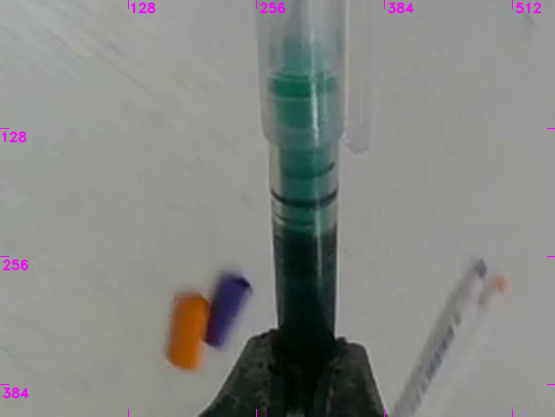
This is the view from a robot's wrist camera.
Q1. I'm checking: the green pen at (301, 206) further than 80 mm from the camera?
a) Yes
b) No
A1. a

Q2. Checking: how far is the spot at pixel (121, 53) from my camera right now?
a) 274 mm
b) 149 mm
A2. a

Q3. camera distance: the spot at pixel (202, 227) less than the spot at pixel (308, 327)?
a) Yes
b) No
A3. b

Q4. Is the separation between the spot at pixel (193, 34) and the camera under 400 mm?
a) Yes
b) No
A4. a

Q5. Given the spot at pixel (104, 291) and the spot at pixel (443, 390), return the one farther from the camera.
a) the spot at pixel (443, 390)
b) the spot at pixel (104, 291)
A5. a

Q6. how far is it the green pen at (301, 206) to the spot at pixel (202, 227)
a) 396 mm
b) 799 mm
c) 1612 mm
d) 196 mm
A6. d

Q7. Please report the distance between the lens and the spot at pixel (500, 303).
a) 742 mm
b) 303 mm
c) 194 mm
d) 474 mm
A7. d

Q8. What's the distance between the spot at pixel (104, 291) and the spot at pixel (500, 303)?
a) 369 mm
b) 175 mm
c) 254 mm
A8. c

